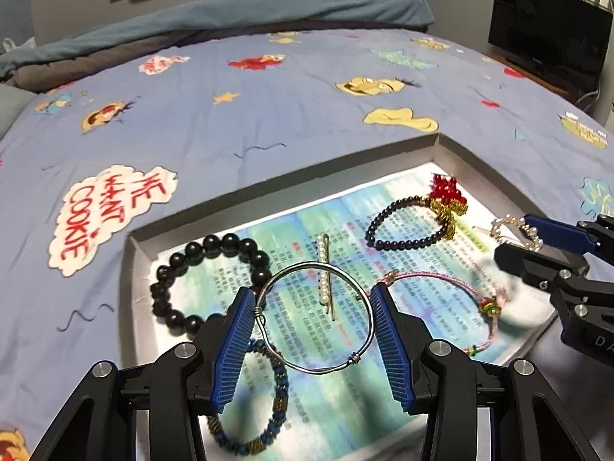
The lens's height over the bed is 17 centimeters.
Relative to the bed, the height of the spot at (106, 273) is 0 centimeters.
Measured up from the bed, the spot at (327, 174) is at 2 centimeters.
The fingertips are 5 centimeters off the bed.
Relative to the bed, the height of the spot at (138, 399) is 9 centimeters.
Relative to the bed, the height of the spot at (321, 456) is 0 centimeters.
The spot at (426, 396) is 10 centimeters above the bed.
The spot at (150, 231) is 2 centimeters above the bed.
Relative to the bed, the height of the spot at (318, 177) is 2 centimeters.
